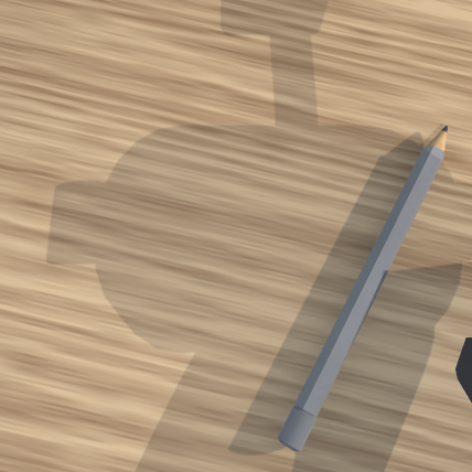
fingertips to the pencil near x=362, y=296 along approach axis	0.066 m
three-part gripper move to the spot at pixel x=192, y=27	left by 0.002 m, then up by 0.048 m, then forward by 0.137 m
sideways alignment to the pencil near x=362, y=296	right by 0.057 m
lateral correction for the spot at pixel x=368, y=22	right by 0.069 m
